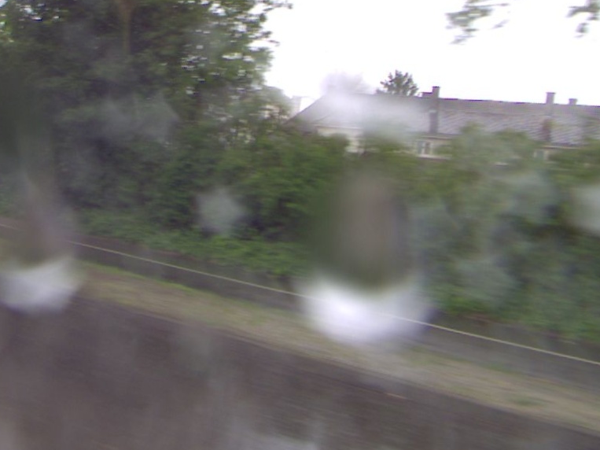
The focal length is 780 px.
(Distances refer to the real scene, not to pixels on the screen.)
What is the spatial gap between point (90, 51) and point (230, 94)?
13.4 ft

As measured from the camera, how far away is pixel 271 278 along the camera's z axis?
1456cm

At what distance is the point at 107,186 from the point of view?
19152mm

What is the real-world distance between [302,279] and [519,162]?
401cm

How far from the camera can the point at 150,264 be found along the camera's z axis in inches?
675

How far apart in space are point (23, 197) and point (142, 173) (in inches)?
221

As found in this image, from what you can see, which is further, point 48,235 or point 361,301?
point 48,235

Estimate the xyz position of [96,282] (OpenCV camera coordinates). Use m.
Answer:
(-2.96, 0.82, 11.15)

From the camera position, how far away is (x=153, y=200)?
17953mm

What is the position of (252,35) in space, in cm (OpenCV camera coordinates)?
(-110, -418, 1791)

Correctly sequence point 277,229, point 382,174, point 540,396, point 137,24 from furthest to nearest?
point 137,24 > point 277,229 > point 382,174 > point 540,396

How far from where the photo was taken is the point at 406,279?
13868 millimetres

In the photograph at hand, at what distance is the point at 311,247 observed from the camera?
15.2m

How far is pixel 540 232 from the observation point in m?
13.0

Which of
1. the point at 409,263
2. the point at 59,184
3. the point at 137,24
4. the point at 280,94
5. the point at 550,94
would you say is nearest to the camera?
the point at 409,263

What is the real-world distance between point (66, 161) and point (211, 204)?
5.48 metres

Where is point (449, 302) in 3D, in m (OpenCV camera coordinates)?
(2.24, 1.16, 13.06)

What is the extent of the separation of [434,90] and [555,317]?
4822cm

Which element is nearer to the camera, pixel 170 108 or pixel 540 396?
pixel 540 396

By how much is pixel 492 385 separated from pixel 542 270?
526 cm

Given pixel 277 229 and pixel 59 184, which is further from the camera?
pixel 59 184

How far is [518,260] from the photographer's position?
13.2m

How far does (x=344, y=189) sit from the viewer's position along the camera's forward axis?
1462 centimetres
